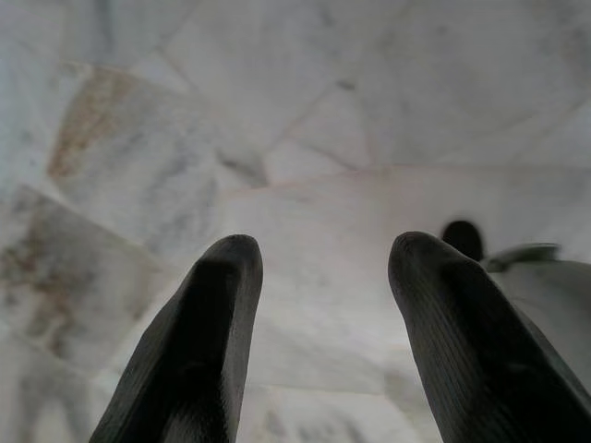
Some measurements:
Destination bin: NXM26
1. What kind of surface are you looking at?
A pale marble-like floor with irregular pieces
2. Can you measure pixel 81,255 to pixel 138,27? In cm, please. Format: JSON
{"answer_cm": 52.3}
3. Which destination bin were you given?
NXM26
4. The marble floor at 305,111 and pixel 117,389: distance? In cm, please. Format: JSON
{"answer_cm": 67.7}
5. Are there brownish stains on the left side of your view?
Yes, there are brownish patches on the left side.
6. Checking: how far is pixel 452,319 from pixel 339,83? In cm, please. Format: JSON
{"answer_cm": 66.9}
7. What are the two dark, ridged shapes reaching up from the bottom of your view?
The gripper's fingers
